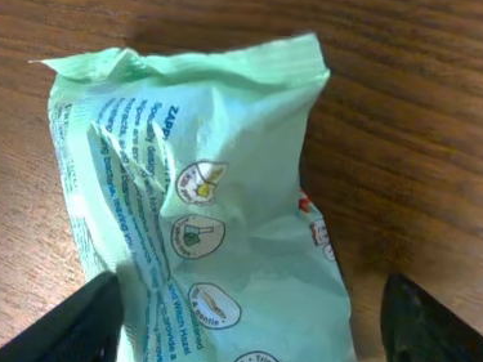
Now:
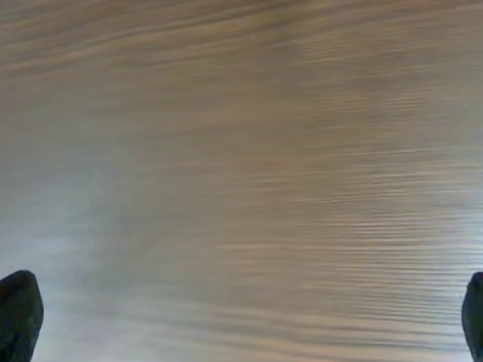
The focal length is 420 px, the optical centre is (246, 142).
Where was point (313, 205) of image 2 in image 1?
out of view
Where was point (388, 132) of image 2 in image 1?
out of view
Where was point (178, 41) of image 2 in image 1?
out of view
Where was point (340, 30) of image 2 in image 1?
out of view
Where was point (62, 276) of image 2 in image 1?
out of view
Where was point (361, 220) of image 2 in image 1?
out of view
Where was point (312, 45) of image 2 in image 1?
out of view
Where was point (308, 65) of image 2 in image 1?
out of view
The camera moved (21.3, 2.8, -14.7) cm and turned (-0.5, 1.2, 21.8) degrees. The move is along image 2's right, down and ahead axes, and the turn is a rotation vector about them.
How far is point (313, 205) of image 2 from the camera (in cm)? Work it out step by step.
In image 1: out of view, so can't triangulate
Depth by eye ≈ 20.1 cm
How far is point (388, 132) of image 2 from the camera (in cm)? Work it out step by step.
In image 1: out of view, so can't triangulate
Depth by eye ≈ 18.0 cm
